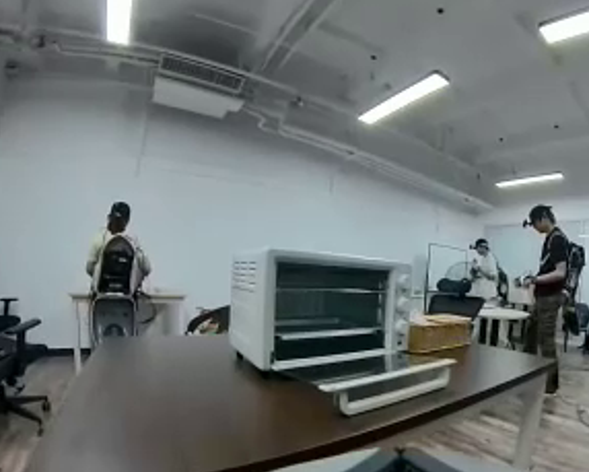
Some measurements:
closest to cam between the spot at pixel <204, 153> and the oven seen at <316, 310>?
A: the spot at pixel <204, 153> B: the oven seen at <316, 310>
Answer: B
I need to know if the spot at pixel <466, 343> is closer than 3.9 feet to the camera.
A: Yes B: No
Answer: A
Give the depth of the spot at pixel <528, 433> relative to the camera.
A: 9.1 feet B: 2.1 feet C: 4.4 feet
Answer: B
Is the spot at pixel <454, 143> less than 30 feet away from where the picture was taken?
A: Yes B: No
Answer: A
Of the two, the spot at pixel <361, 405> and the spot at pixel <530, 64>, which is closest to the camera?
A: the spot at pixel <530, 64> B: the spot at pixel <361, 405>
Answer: B
